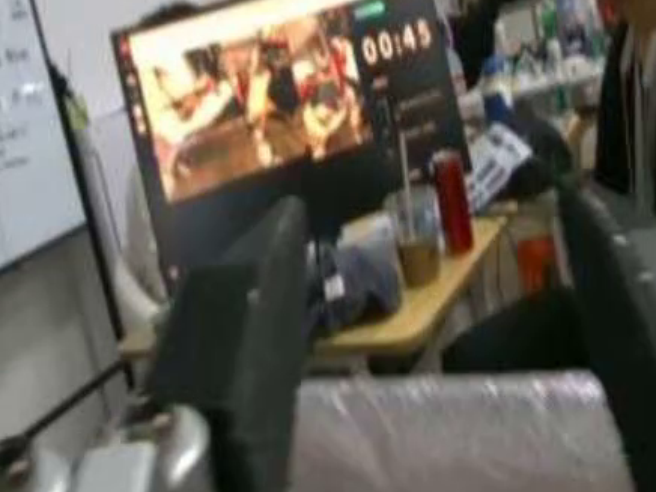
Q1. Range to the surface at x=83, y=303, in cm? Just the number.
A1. 321.7

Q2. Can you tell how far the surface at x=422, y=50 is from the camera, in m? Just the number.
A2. 1.464

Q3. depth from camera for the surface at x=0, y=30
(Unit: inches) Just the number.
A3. 105.8

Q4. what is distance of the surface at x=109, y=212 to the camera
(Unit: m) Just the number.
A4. 2.964

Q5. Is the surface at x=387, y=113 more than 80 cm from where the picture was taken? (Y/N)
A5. Y

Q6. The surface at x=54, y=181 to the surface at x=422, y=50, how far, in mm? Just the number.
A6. 1855

